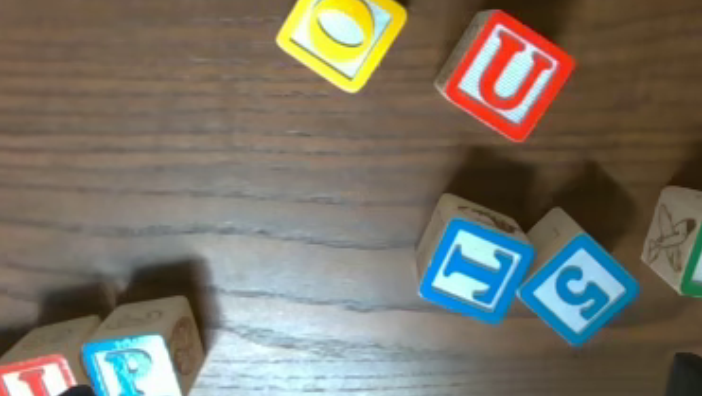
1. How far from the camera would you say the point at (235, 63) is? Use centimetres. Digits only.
21.6
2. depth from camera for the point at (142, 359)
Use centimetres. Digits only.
21.5
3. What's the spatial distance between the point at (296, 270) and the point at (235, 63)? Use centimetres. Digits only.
8.0
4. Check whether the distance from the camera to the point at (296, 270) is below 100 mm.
No.
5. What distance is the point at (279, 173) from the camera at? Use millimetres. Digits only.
226
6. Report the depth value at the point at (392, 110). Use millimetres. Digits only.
218
